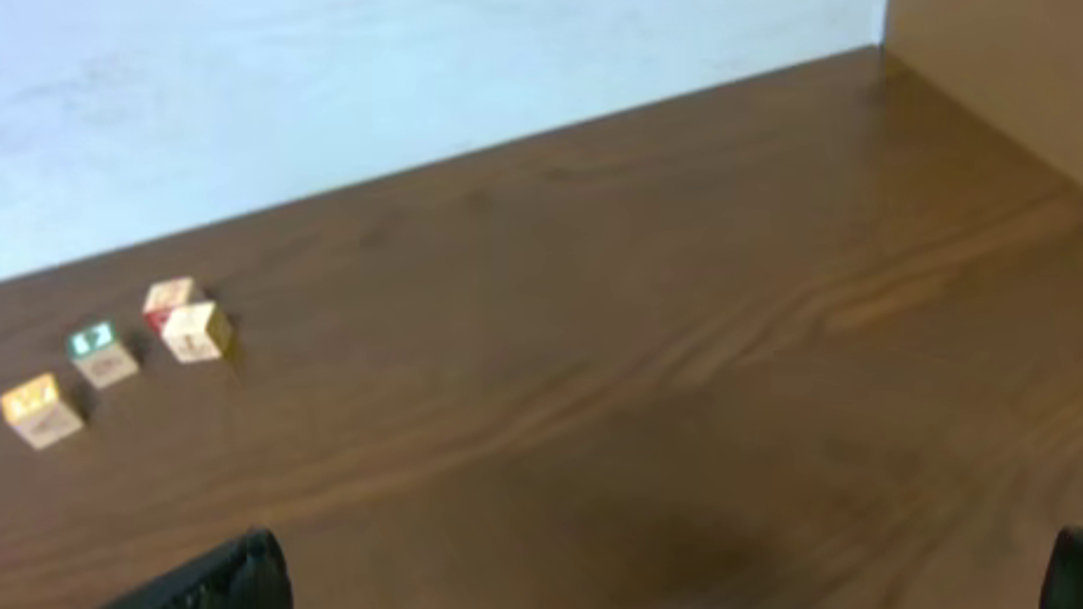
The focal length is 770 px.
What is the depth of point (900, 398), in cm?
47.9
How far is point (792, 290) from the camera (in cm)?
55.4
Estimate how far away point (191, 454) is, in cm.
48.6
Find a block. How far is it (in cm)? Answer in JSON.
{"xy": [41, 415], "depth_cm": 48.7}
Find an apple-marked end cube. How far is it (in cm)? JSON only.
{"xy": [198, 330], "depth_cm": 53.0}
